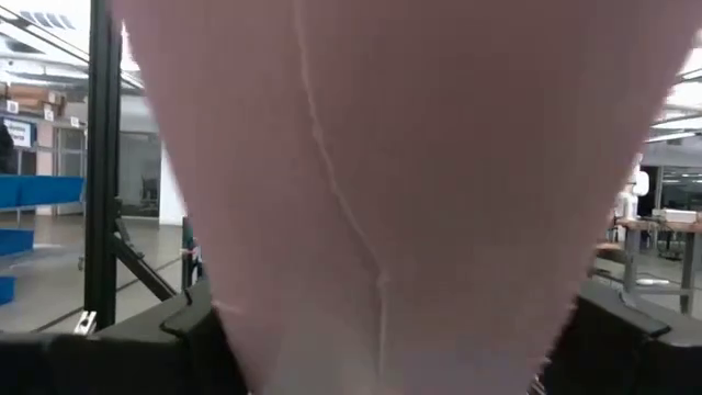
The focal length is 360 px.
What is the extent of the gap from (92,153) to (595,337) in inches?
26.73

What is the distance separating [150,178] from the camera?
5014 millimetres

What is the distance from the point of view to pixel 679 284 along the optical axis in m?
2.994

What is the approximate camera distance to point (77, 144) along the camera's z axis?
3863mm

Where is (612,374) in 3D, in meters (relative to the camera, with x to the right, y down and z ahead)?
(0.048, 0.032, 0.065)

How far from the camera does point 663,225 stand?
2812mm

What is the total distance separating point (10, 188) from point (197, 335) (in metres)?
4.316

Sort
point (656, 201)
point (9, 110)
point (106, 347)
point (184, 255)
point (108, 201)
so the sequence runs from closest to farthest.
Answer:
1. point (106, 347)
2. point (108, 201)
3. point (184, 255)
4. point (9, 110)
5. point (656, 201)

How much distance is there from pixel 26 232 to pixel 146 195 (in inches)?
62.44

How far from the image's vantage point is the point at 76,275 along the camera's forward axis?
363.5cm

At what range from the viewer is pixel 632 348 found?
2.37 inches

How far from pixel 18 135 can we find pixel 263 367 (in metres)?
4.524

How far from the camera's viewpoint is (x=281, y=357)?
68mm

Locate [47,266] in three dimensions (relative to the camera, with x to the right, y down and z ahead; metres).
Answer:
(-3.352, 0.729, 3.860)

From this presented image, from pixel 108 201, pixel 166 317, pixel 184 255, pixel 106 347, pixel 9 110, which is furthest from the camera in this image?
pixel 9 110

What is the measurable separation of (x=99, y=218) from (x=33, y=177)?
3.810m

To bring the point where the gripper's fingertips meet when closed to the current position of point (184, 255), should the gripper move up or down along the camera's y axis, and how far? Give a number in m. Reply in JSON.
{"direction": "down", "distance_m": 0.377}

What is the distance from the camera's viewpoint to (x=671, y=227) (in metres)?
2.810

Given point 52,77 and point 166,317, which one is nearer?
point 166,317

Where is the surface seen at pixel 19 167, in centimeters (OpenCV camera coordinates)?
(-323.4, -31.4, 340.9)

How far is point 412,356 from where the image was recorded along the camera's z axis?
0.210ft

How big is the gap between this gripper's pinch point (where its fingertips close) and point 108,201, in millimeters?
607

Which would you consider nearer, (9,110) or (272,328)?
(272,328)

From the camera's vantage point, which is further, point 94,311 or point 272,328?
point 94,311

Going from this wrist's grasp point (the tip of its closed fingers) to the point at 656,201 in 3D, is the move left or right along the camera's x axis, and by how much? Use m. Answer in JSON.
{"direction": "right", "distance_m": 4.016}

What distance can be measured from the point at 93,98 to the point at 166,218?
5.012m

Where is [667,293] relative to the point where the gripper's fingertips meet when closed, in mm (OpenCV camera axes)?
(2549, 745, 2752)
